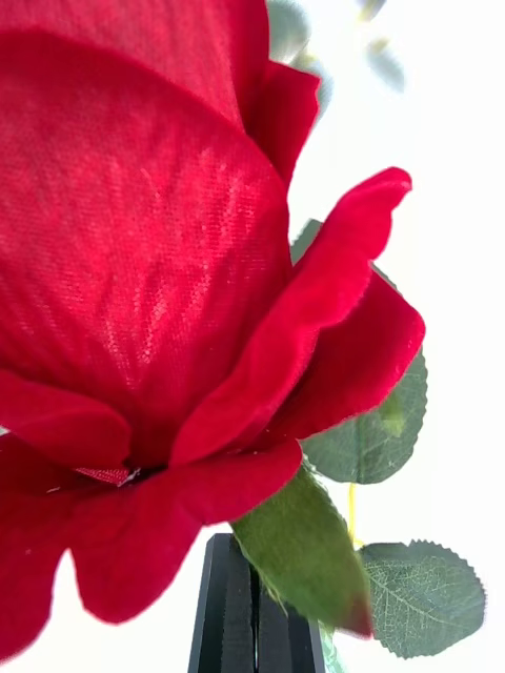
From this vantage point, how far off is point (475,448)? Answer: 10.5 inches
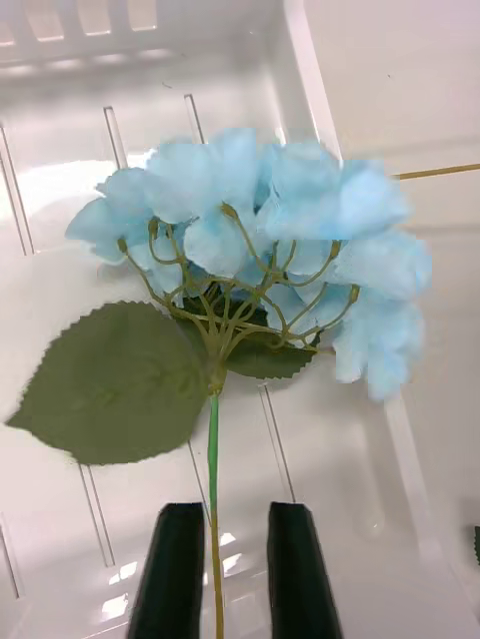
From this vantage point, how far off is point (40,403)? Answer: 8.4 inches
